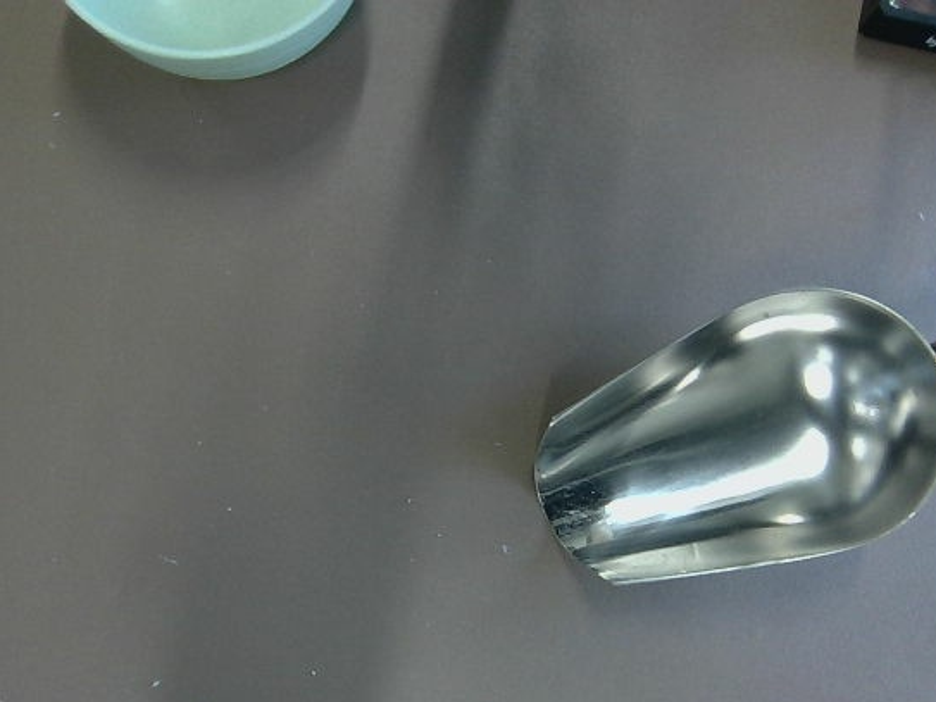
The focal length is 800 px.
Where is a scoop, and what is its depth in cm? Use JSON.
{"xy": [747, 438], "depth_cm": 30.3}
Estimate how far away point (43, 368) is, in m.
0.34
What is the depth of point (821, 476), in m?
0.30
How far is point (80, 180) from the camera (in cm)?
34.5
